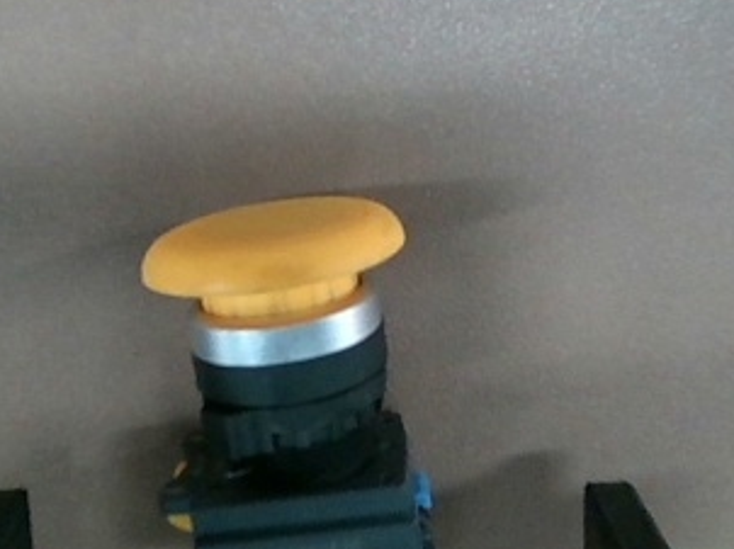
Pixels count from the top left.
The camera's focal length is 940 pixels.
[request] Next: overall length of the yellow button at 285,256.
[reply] 3.8 centimeters or so.
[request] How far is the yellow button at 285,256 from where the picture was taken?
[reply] Depth: 13.4 centimeters.
